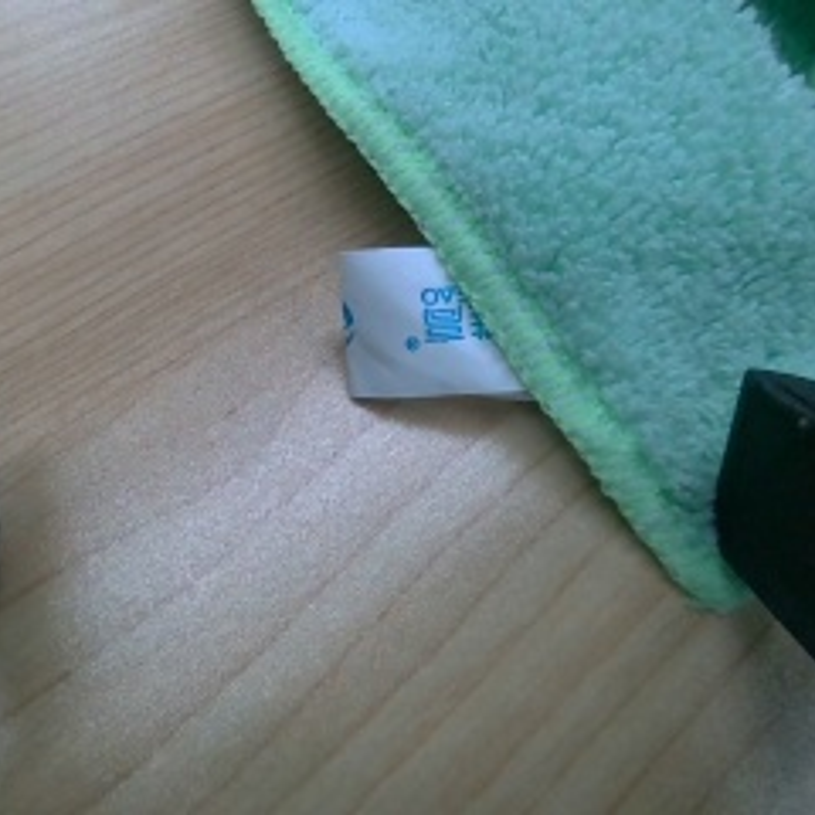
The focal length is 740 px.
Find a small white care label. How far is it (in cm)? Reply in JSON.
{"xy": [422, 354], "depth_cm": 9.5}
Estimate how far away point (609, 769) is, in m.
0.087
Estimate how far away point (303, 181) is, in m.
0.121
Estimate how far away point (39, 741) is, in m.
0.088
